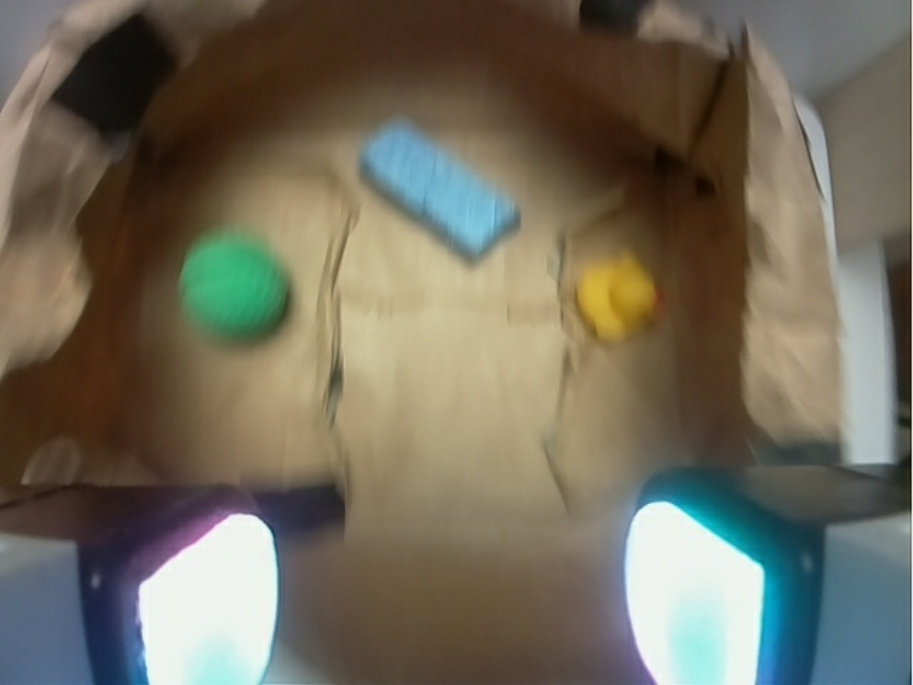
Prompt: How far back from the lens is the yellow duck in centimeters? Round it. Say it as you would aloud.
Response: nineteen centimetres

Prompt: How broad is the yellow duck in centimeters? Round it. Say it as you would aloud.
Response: three centimetres

